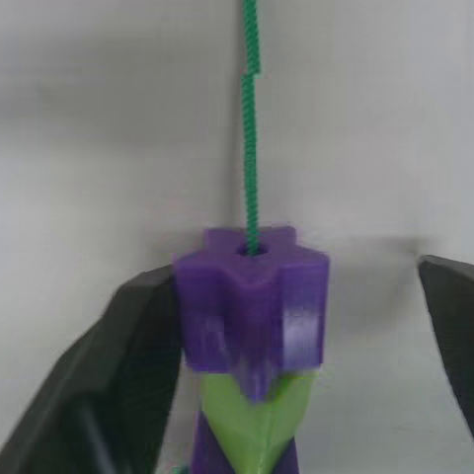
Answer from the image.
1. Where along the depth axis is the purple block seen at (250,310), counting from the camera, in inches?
roughly 3.0 in
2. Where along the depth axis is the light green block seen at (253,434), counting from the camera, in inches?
roughly 3.6 in
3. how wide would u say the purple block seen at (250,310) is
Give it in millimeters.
roughly 31 mm
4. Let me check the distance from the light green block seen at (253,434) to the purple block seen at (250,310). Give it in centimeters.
roughly 3.6 cm
